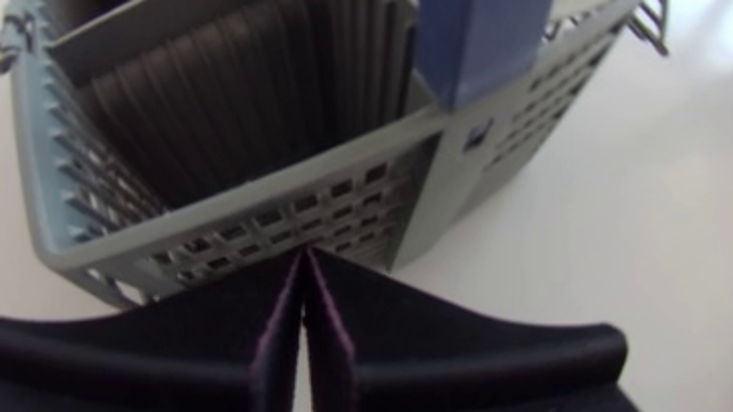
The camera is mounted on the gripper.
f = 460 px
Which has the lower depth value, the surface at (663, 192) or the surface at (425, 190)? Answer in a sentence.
Measured from the camera, the closer of the surface at (663, 192) and the surface at (425, 190) is the surface at (425, 190).

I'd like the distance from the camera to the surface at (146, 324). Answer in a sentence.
The surface at (146, 324) sits 5.1 centimeters from the camera.

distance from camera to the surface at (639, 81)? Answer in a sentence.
Along the camera's viewing axis, the surface at (639, 81) is 21.4 centimeters out.

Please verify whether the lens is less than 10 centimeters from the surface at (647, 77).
no

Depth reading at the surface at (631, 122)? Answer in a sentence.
The range from the camera to the surface at (631, 122) is 20.4 centimeters.

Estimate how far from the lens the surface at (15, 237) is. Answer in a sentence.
The surface at (15, 237) has a depth from the camera of 17.6 centimeters.

